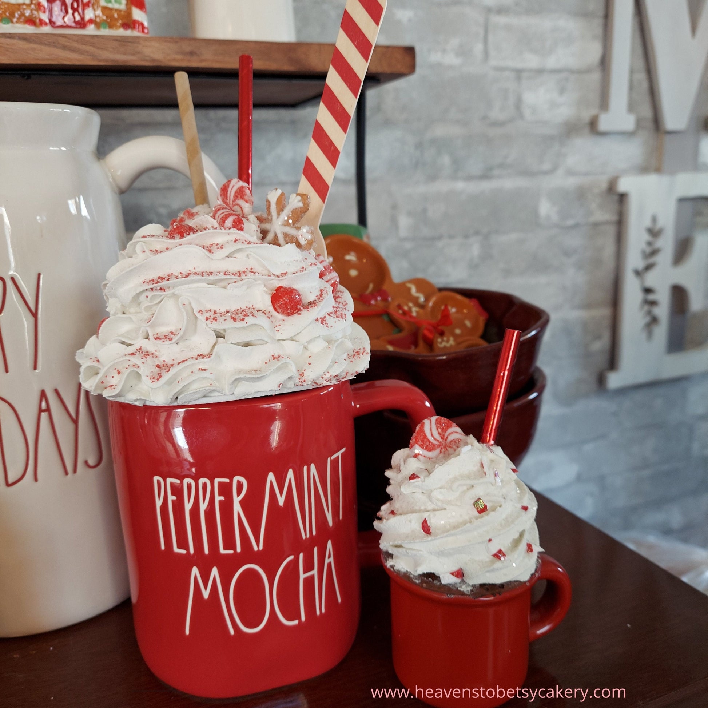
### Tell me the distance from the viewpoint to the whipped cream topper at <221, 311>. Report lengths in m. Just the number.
0.373

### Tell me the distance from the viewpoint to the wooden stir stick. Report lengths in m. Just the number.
0.414

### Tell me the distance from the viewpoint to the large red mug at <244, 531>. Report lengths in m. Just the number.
0.386

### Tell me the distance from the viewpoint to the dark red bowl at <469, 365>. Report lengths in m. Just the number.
0.461

